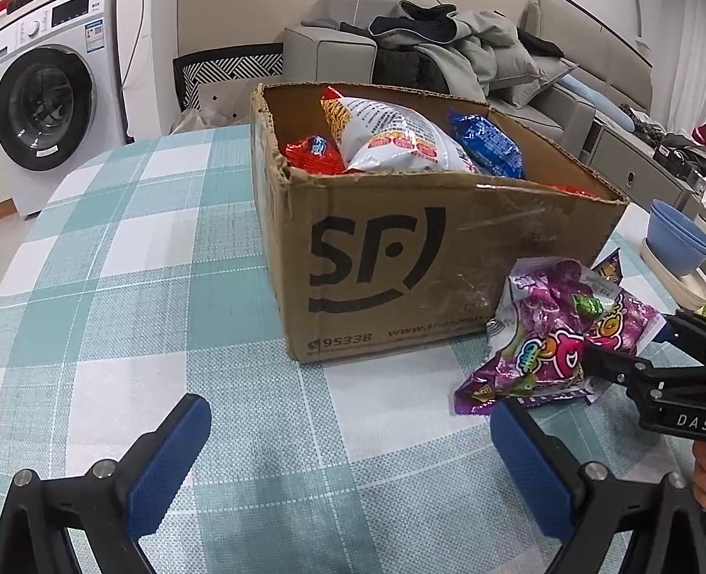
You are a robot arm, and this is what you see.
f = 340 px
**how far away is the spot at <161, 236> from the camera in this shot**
I'd say 24 cm.

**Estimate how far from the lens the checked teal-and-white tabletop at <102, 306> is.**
Estimated at 18 cm.

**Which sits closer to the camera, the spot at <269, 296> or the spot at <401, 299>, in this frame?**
Looks like the spot at <401, 299>.

